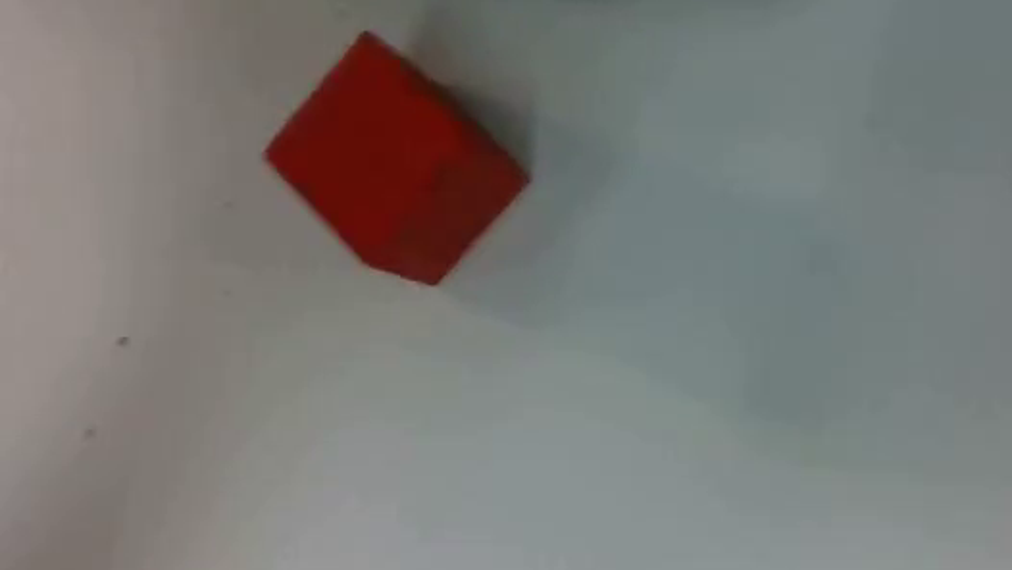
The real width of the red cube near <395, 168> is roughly 6.4cm.
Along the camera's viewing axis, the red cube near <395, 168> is 33.9cm out.
